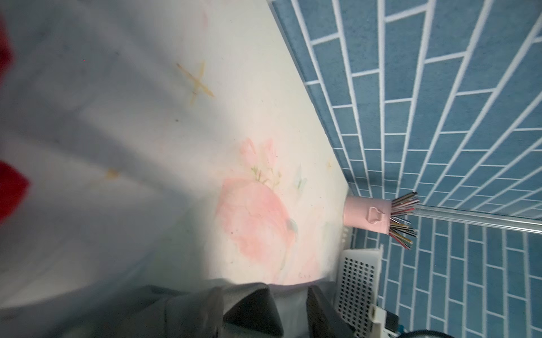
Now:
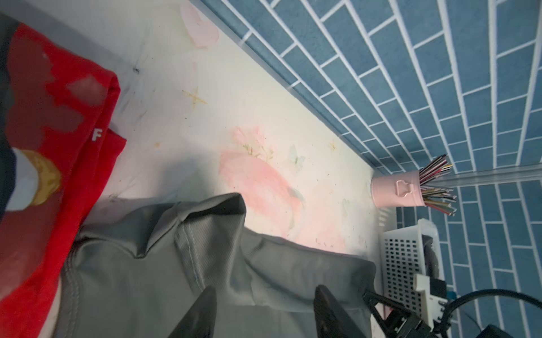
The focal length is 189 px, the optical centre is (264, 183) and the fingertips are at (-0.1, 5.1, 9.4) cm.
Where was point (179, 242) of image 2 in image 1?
out of view
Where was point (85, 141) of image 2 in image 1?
out of view
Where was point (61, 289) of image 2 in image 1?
out of view
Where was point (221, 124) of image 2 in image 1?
[229, 135]
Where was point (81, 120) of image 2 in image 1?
out of view
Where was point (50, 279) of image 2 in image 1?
out of view
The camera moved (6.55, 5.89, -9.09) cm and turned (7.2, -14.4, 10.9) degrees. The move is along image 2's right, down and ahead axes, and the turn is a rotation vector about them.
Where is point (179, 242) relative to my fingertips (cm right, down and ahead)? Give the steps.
Match in image 1: out of view, so can't triangulate
Estimated depth ≈ 19.7 cm
Right of the camera ≈ -8.8 cm
Down from the camera ≈ 5.7 cm
Offset = (right, down, depth) - fingertips = (-8.8, 5.7, 19.7) - (-0.1, 5.1, 9.4) = (-8.7, 0.6, 10.3) cm
Between the fingers? no
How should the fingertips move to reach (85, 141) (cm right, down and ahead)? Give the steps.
Match in image 1: out of view, so can't triangulate
Estimated depth ≈ 13.4 cm
Right of the camera = (x - centre x) * depth / focal length = (85 - 264) * 13.4 / 189 = -12.7 cm
Down from the camera = (y - centre y) * depth / focal length = (141 - 183) * 13.4 / 189 = -3.0 cm
Offset = (right, down, depth) - fingertips = (-12.7, -3.0, 13.4) - (-0.1, 5.1, 9.4) = (-12.6, -8.1, 4.0) cm
Between the fingers? no
